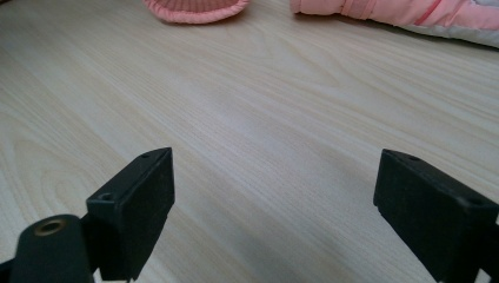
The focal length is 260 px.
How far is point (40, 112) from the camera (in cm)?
18.4
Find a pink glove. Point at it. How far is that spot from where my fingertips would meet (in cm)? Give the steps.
Where the fingertips would meet: at (269, 156), depth ≈ 11.2 cm
Pink glove: at (177, 13), depth ≈ 22.2 cm
Ahead = object depth - fingertip depth = 22.2 - 11.2 = 11.0 cm
Right of the fingertips ≈ -7.1 cm
Down from the fingertips ≈ -11.8 cm
Total distance = √(ahead² + right² + down²) = √(11.0² + (-7.1)² + (-11.8)²) = 17.6 cm
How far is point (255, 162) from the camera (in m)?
0.152
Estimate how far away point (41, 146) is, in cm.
16.8
